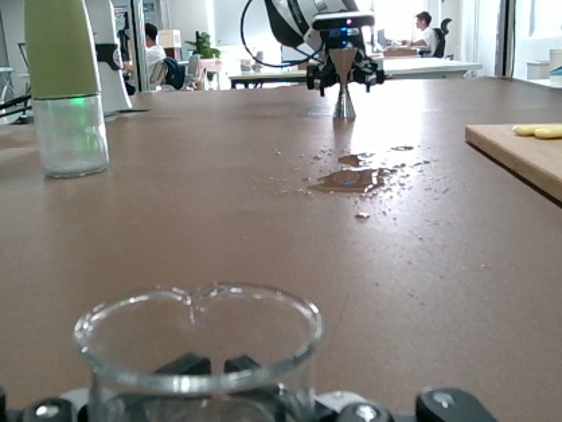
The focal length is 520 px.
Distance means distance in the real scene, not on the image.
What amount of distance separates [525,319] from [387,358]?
0.070 metres

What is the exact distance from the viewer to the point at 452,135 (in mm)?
684

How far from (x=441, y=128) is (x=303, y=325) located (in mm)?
661

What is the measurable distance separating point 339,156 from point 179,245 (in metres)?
0.292

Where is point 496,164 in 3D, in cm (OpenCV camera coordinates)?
(21.0, -4.6, 51.3)

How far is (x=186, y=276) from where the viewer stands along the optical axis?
0.289 m

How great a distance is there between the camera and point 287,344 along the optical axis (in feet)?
0.434

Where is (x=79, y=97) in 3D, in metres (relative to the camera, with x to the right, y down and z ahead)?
(-0.209, -0.118, 0.526)

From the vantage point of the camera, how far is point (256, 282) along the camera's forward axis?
0.277 metres

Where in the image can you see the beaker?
(198, 389)

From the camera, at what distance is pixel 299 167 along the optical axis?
53.8cm

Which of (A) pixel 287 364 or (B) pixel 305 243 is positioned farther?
(B) pixel 305 243

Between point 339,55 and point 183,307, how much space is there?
79.6 centimetres

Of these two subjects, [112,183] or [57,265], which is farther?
[112,183]

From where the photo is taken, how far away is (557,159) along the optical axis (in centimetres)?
43.8

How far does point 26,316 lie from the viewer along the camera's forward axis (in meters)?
0.250

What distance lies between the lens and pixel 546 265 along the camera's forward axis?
286 mm

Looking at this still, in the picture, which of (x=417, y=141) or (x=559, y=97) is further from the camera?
(x=559, y=97)
